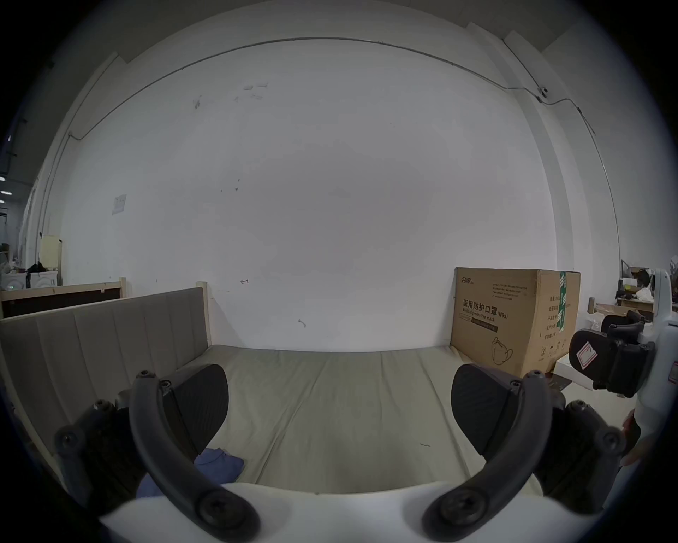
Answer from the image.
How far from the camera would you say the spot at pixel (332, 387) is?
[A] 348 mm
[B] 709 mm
[B] 709 mm

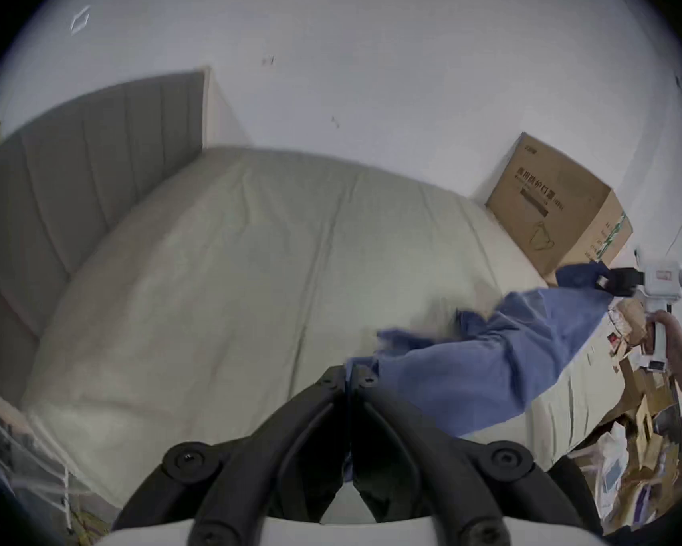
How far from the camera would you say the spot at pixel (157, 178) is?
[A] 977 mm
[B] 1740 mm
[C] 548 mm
[C] 548 mm

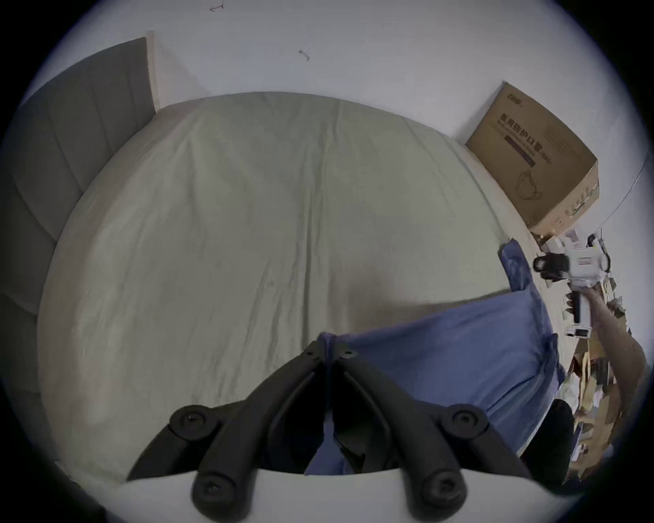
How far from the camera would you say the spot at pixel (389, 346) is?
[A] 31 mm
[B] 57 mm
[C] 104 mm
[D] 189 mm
[D] 189 mm

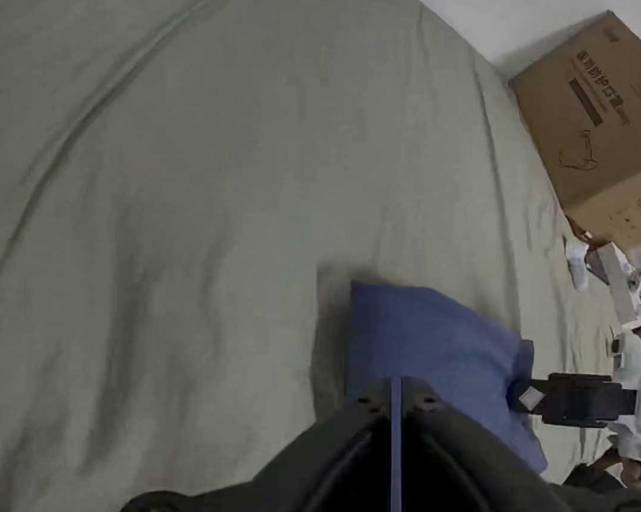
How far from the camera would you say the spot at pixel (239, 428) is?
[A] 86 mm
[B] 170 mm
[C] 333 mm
[B] 170 mm

